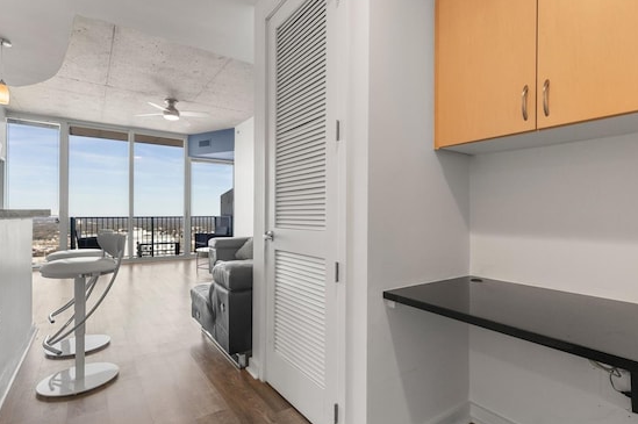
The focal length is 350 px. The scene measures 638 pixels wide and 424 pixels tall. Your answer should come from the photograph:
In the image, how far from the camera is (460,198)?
186 cm

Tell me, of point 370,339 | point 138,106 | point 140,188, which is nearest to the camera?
point 370,339

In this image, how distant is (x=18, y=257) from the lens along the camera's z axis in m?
2.68

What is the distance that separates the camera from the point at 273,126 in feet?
7.29

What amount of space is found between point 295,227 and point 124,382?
1.59 metres

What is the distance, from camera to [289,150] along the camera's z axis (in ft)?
6.76

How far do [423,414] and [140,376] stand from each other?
6.20 ft

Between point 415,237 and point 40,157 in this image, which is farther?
point 40,157

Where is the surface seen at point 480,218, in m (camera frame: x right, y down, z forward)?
(0.88, 0.04, 1.87)

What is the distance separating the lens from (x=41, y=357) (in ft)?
8.94

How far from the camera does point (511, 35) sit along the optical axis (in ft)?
4.53

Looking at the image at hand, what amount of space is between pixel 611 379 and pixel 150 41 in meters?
4.56

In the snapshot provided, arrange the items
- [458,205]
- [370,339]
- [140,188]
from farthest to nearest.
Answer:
1. [140,188]
2. [458,205]
3. [370,339]

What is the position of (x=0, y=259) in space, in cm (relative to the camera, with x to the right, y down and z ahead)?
(-199, 30, 221)

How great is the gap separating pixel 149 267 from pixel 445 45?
6673mm

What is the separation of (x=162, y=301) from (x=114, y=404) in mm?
2407

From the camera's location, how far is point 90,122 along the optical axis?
7064 millimetres

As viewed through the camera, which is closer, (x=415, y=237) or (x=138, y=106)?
(x=415, y=237)

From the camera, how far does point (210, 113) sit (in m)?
6.39

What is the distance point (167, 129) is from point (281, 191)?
6.49 m

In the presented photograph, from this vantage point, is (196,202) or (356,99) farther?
(196,202)

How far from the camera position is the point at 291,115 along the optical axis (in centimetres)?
205

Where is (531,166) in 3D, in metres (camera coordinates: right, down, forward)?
(1.05, -0.22, 1.68)
